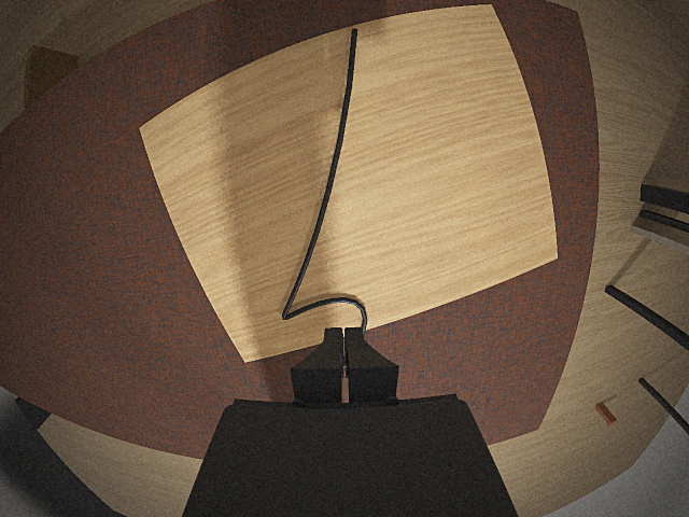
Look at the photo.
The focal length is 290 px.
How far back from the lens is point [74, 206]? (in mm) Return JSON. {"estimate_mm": 249}
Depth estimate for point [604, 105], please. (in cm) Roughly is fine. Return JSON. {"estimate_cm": 85}
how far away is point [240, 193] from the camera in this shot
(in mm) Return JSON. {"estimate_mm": 250}
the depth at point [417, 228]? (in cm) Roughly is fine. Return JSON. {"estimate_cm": 26}
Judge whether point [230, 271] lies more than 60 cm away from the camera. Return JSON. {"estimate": false}
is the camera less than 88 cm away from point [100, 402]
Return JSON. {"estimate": true}
